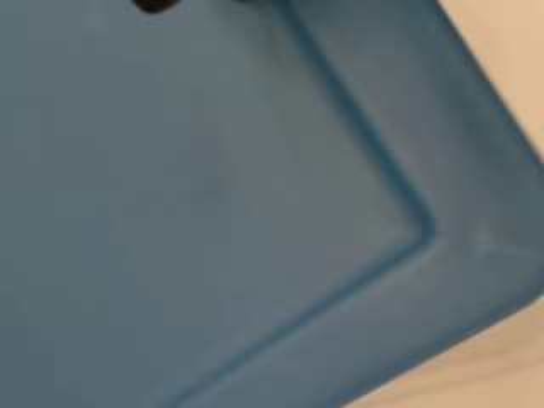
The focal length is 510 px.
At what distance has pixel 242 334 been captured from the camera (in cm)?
34.5
